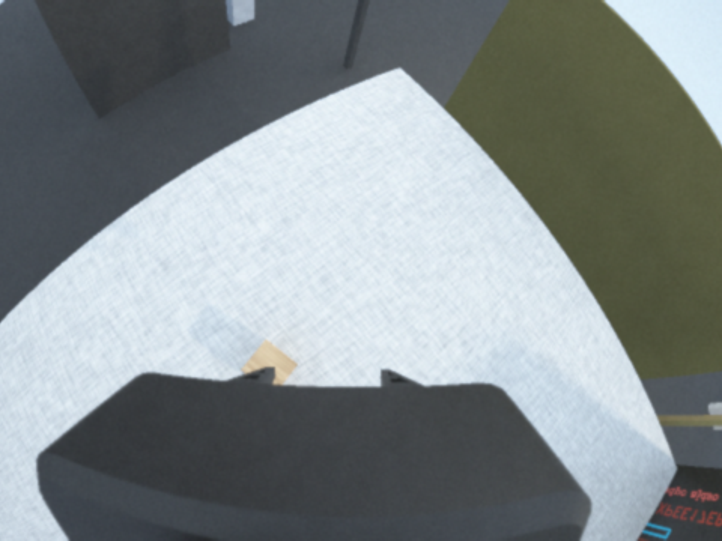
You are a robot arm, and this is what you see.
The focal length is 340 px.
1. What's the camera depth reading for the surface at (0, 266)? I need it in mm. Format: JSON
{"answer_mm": 892}
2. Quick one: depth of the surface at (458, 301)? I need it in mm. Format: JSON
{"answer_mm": 286}
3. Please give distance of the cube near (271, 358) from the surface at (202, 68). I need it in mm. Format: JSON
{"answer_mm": 1681}
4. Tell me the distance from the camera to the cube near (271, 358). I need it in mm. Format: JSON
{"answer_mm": 217}
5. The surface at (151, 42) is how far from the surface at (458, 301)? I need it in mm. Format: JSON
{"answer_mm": 1589}
